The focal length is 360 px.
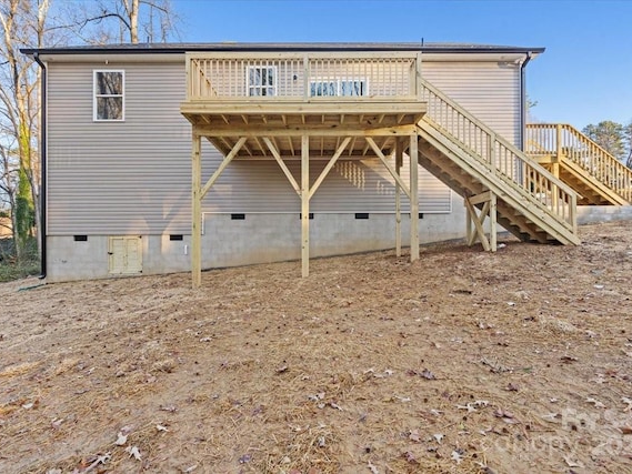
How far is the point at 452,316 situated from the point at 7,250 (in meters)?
22.1

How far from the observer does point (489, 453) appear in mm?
2268

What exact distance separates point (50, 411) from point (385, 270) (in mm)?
5660

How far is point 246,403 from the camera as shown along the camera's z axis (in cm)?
306

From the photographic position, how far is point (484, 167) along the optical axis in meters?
7.37

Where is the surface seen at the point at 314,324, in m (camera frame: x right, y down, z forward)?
(-0.01, 1.17, 4.81)

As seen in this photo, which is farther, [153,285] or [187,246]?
[187,246]

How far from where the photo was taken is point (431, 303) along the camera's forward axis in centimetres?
527

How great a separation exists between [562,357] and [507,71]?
949 cm

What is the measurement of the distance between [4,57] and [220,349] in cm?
2205

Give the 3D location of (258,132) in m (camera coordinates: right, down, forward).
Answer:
(-1.21, -2.19, 7.56)

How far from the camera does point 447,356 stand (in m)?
3.62

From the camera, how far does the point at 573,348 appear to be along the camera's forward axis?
3.60 meters

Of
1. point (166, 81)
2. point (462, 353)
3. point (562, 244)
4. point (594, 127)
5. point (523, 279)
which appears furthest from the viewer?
point (594, 127)

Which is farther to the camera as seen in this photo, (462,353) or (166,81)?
(166,81)

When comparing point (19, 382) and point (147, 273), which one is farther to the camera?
point (147, 273)

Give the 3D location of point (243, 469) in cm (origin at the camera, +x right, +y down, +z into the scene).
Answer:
(-46, 149, 232)

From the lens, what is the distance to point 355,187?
10.4 meters

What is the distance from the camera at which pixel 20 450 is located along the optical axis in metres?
2.76

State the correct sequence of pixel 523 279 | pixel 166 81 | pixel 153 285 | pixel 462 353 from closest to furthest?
pixel 462 353 → pixel 523 279 → pixel 153 285 → pixel 166 81

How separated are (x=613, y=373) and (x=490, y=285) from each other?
2.72m

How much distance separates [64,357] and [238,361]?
240 centimetres

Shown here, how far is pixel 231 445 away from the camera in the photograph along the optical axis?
2551 millimetres
